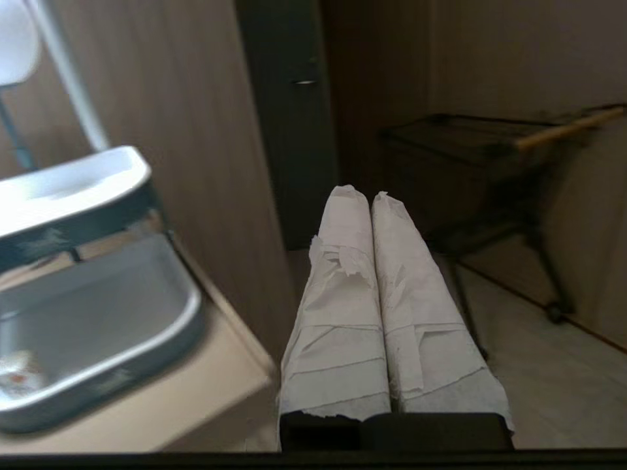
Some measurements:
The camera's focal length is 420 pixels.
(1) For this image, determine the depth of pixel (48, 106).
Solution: 3.1 feet.
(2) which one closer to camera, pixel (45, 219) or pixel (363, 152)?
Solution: Pixel (45, 219).
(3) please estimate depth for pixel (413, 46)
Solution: 6.1 feet.
